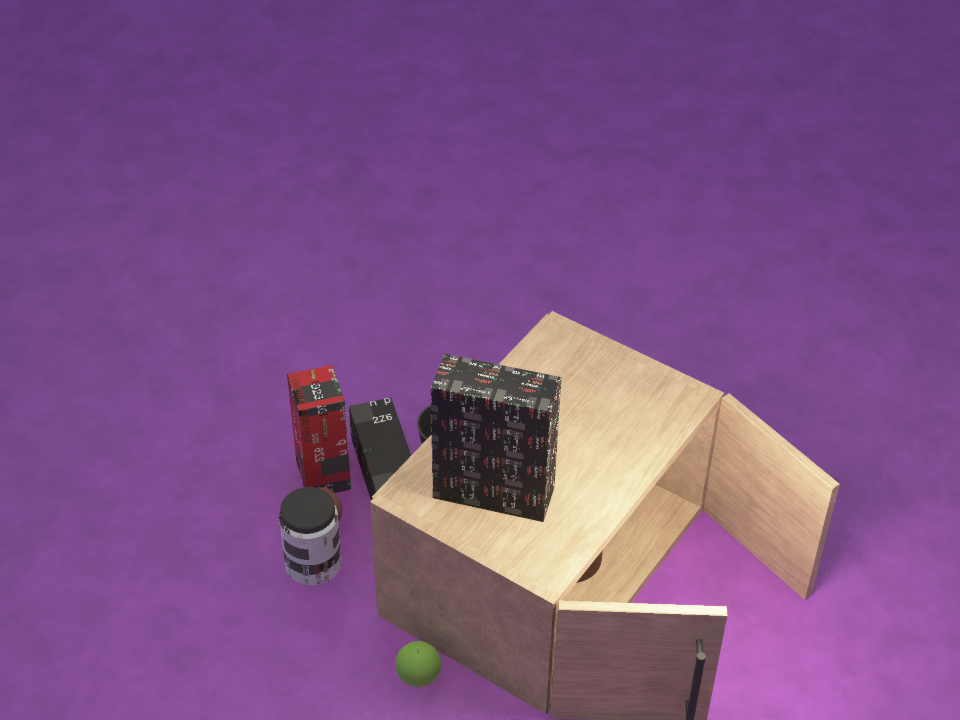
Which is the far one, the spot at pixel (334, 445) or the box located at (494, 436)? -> spot at pixel (334, 445)
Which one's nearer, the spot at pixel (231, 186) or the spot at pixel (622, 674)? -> spot at pixel (622, 674)
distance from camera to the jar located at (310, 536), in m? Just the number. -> 2.29
